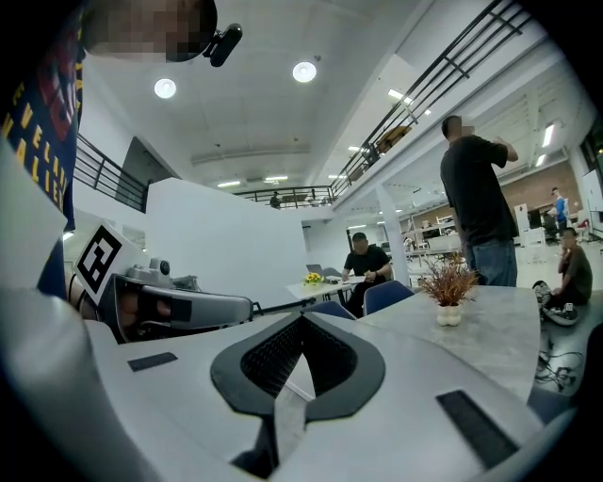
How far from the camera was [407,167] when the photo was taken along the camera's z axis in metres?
2.217

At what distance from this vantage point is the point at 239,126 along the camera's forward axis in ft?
12.730

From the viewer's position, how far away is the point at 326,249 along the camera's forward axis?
5205 millimetres

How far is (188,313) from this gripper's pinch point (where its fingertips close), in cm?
8.7

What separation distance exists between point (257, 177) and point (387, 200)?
623.9 cm

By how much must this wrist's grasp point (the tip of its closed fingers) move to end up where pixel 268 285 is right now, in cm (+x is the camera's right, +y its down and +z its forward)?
(-74.7, 83.0, 289.2)

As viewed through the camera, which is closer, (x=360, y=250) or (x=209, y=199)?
(x=360, y=250)

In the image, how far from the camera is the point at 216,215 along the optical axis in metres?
2.751

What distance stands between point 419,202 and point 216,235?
156.78 inches

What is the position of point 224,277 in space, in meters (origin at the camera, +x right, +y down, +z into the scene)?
(-1.609, 0.661, 2.699)

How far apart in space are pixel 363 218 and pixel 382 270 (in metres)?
4.824

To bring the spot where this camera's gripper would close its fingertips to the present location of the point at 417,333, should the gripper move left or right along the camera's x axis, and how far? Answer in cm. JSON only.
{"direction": "right", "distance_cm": 41.9}

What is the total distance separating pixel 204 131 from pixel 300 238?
199.10 inches

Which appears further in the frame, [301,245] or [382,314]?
[301,245]

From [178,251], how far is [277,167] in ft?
18.679

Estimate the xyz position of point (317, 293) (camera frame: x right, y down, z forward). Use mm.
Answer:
(132, 442, 1270)

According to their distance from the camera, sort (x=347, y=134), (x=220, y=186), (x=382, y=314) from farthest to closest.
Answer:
(x=220, y=186) → (x=347, y=134) → (x=382, y=314)

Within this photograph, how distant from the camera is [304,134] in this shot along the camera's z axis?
4.790 m

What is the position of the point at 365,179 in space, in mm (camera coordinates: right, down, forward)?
(1584, -1677, 3265)

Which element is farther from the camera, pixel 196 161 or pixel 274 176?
pixel 274 176

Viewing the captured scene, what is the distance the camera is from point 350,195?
412.6 cm

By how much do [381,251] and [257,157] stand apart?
6.285m

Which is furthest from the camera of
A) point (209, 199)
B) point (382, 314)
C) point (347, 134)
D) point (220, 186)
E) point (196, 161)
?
point (220, 186)

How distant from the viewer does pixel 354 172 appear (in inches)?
160.57

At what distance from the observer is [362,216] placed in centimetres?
554.1

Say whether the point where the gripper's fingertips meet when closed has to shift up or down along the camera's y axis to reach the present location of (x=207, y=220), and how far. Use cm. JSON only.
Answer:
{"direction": "up", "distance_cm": 57.4}

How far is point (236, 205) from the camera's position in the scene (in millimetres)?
2921
